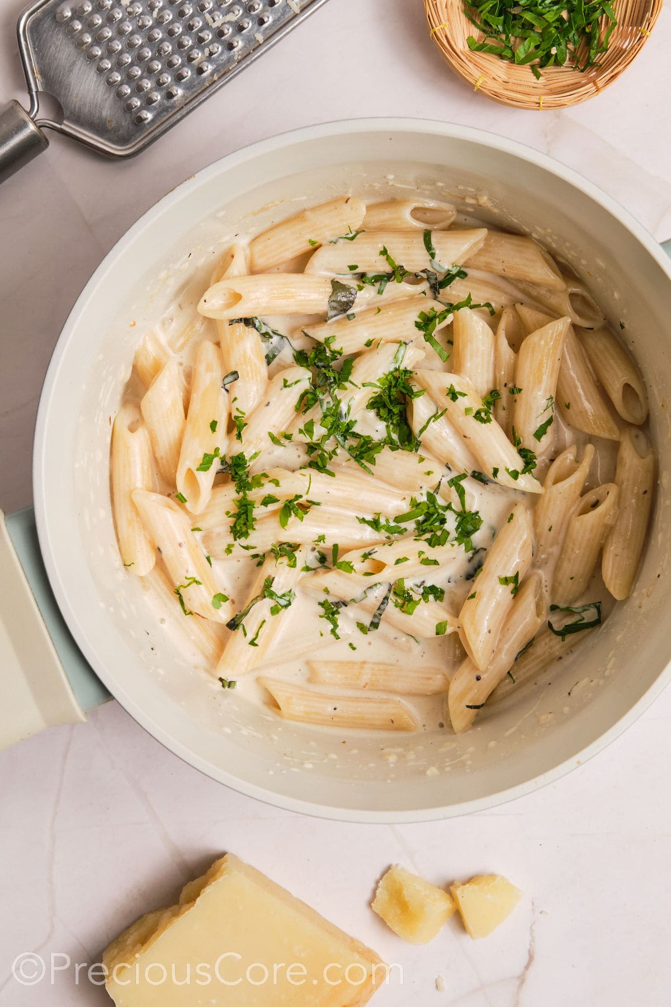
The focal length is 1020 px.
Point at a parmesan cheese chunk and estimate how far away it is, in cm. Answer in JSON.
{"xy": [411, 906], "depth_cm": 36.3}
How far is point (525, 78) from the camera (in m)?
0.35
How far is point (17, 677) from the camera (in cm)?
29.5
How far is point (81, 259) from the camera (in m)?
0.35
